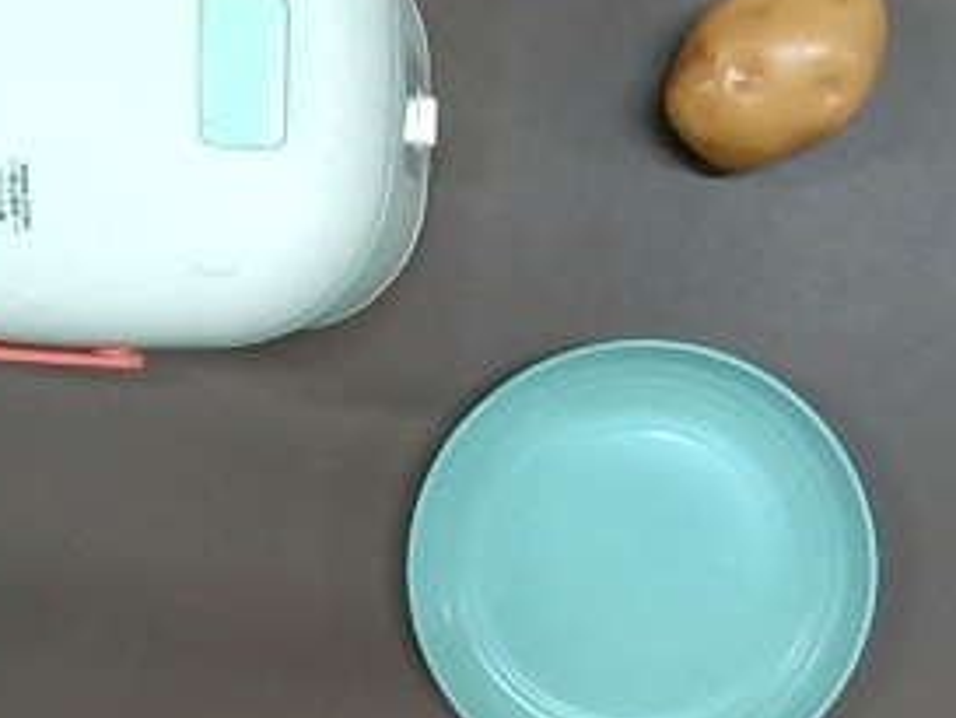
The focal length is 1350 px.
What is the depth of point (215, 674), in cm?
61.0
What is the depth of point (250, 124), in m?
0.39
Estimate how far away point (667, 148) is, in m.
0.57
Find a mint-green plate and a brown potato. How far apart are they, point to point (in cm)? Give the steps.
Mint-green plate: at (639, 530), depth ≈ 58.4 cm
Brown potato: at (779, 64), depth ≈ 50.8 cm
Gap in the image plane ≈ 18.2 cm
Depth gap = 58.4 - 50.8 = 7.6 cm
Distance = √(gap in the image plane² + depth gap²) = √(18.2² + 7.6²) = 19.7 cm
